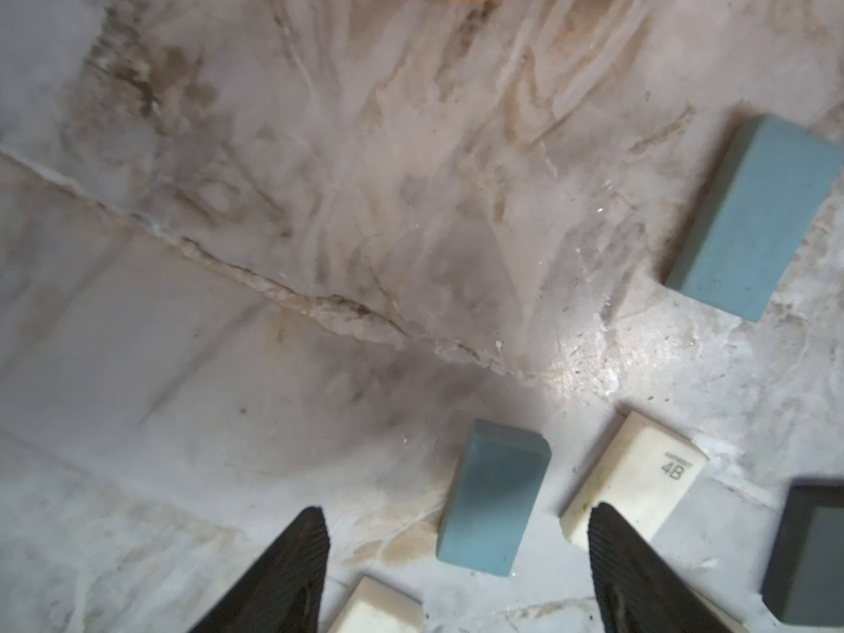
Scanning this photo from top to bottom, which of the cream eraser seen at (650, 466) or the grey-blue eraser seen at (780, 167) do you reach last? The cream eraser
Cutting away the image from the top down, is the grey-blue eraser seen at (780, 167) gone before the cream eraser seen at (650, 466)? Yes
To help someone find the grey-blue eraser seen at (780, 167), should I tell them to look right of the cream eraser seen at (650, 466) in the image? Yes
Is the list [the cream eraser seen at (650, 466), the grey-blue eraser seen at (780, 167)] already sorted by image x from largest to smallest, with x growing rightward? No
